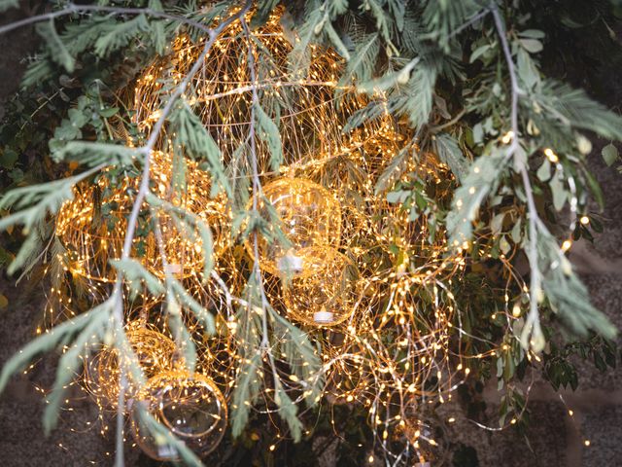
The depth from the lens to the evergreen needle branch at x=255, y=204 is 1.32 meters.
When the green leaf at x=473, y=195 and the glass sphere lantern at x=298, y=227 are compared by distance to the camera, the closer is the green leaf.
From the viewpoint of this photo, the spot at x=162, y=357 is 1.64 meters away.
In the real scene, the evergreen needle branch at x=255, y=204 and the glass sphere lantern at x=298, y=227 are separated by 0.19 meters, point to point.
